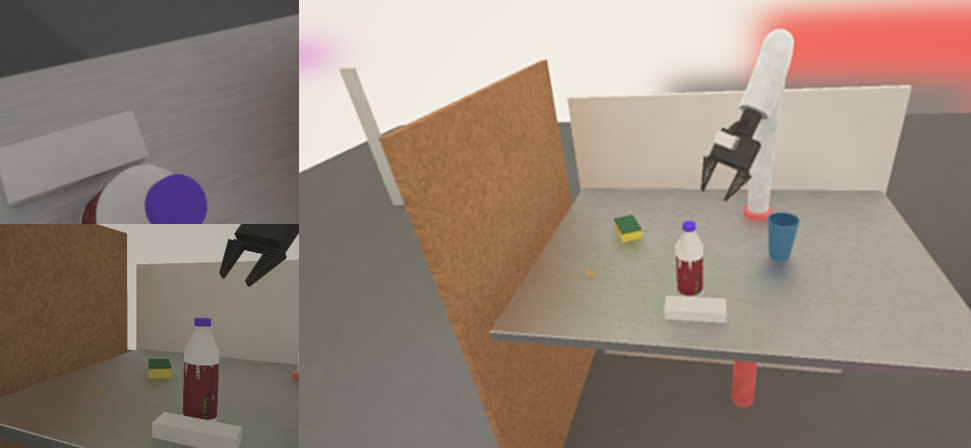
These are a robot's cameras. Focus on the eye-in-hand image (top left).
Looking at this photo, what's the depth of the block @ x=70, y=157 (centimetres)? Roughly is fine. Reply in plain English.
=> The block @ x=70, y=157 appears at a camera distance of 35 centimetres.
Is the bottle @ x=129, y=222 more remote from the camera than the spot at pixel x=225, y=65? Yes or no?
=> No.
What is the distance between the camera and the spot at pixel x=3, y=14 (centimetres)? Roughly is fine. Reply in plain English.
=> From where the picture was taken, the spot at pixel x=3, y=14 is about 137 centimetres away.
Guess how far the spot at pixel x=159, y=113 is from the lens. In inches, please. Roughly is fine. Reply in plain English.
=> The estimated depth of the spot at pixel x=159, y=113 from the camera is 16 inches.
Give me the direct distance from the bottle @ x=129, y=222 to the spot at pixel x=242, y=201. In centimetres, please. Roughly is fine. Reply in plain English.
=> The spot at pixel x=242, y=201 lies at a distance from the bottle @ x=129, y=222 of about 23 centimetres.
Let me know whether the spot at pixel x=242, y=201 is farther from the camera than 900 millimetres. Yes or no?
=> No.
